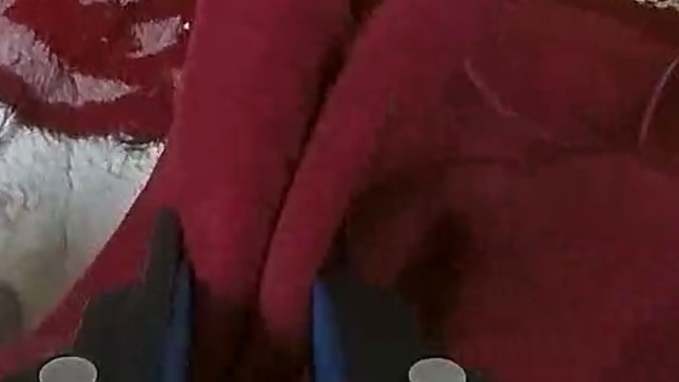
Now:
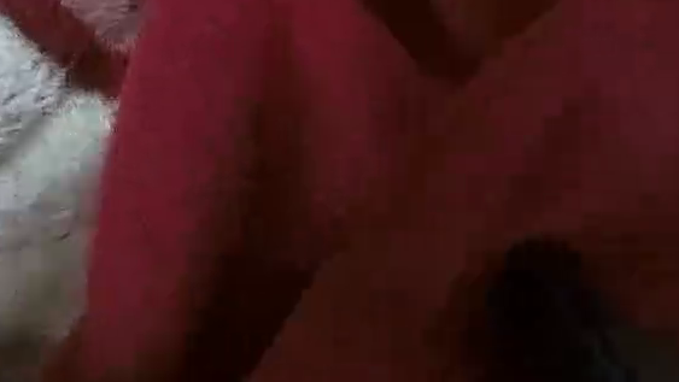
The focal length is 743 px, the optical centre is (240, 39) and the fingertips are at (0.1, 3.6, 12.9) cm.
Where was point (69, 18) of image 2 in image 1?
[18, 82]
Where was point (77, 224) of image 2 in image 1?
[26, 209]
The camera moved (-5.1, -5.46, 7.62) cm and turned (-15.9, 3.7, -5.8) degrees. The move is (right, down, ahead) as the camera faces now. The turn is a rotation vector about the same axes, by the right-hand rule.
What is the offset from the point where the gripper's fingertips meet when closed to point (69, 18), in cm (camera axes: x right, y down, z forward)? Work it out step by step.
In image 1: (18, 82)
Lens distortion: small
With the camera's turn undone = (18, 82) rotated by (15.9, -3.7, 5.8) degrees = (-35, -155)
Disparity in y = -155 - 18 = -173 px
Pixels from centre = -155 - 39 = -194 px
Depth = (focal length * move down - pixels from centre * move ahead) / disparity = (743 * (-5.46) - (-194) * 7.62) / (-173) = (-4056.78 - (-1478.28)) / (-173) = -2578.5 / (-173) = 14.9 cm
Right of the camera = (x - centre x) * depth / focal length = (69 - 240) * 14.9 / 743 = -3.4 cm
Down from the camera = (y - centre y) * depth / focal length = (18 - 39) * 14.9 / 743 = -0.4 cm
Offset = (right, down, depth) - fingertips = (-3.4, -0.4, 14.9) - (0.1, 3.6, 12.9) = (-3.5, -4.0, 2.0) cm
Between the fingers? no
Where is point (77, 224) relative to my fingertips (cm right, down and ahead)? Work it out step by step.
In image 1: (26, 209)
Lens distortion: small
With the camera's turn undone = (26, 209) rotated by (15.9, -3.7, 5.8) degrees = (-28, -23)
Disparity in y = -23 - 224 = -247 px
Pixels from centre = -23 - 39 = -62 px
Depth = (focal length * move down - pixels from centre * move ahead) / disparity = (743 * (-5.46) - (-62) * 7.62) / (-247) = (-4056.78 - (-472.44)) / (-247) = -3584.34 / (-247) = 14.5 cm
Right of the camera ~ -3.3 cm
Down from the camera ~ 3.8 cm
Offset = (right, down, depth) - fingertips = (-3.3, 3.8, 14.5) - (0.1, 3.6, 12.9) = (-3.4, 0.2, 1.6) cm
Between the fingers? no
